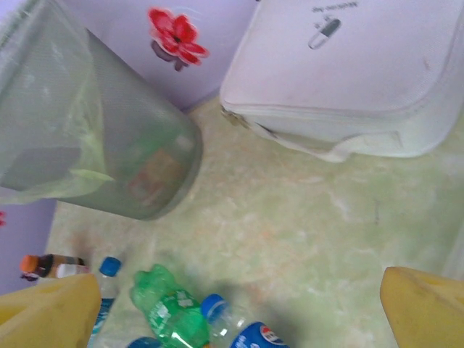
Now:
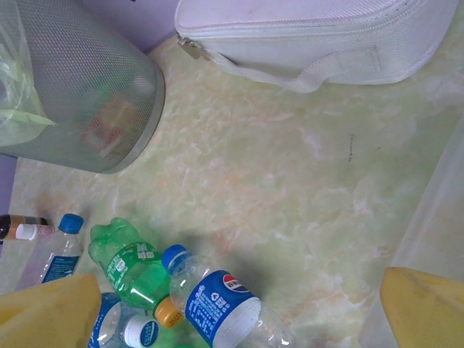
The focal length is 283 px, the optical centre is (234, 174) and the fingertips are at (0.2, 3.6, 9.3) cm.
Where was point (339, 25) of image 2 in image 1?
[366, 116]
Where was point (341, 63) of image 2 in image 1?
[367, 141]
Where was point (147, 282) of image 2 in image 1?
[187, 329]
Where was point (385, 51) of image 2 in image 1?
[405, 135]
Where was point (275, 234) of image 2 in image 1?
[308, 289]
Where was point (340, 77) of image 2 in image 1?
[366, 150]
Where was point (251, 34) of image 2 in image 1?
[289, 115]
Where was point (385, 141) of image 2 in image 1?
[408, 208]
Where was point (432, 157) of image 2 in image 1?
[452, 226]
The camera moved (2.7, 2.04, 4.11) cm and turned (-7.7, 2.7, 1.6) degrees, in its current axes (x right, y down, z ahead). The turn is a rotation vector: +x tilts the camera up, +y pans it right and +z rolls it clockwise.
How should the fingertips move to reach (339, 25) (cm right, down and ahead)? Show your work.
Match in image 1: (366, 116)
Lens distortion: small
With the camera's turn undone = (366, 116) rotated by (7.7, -2.7, -1.6) degrees = (353, 73)
Disparity in y = 73 − 25 = 48 px
Pixels from centre = 73 − 174 = -101 px
Depth = (focal length × move down − pixels from centre × move ahead) / disparity = (283 × 2.04 − (-101) × 4.11) / 48 = (577.32 − (-415.11)) / 48 = 992.43 / 48 = 20.7 cm
Right of the camera ≈ 7.8 cm
Down from the camera ≈ -11.1 cm
From the fingertips = (right, down, depth) − fingertips = (7.8, -11.1, 20.7) − (0.2, 3.6, 9.3) = (7.6, -14.7, 11.4) cm
Would closing now pinch that exact spot? no
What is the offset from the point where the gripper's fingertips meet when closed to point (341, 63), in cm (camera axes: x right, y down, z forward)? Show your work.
Match in image 1: (367, 141)
Lens distortion: small
With the camera's turn undone = (367, 141) rotated by (7.7, -2.7, -1.6) degrees = (353, 99)
Disparity in y = 99 − 63 = 36 px
Pixels from centre = 99 − 174 = -75 px
Depth = (focal length × move down − pixels from centre × move ahead) / disparity = (283 × 2.04 − (-75) × 4.11) / 36 = (577.32 − (-308.25)) / 36 = 885.57 / 36 = 24.6 cm
Right of the camera = (x − centre x) × depth / focal length = (341 − 234) × 24.6 / 283 = 9.3 cm
Down from the camera = (y − centre y) × depth / focal length = (63 − 174) × 24.6 / 283 = -9.6 cm
From the fingertips = (right, down, depth) − fingertips = (9.3, -9.6, 24.6) − (0.2, 3.6, 9.3) = (9.1, -13.2, 15.3) cm
Would closing now pinch that exact spot? no
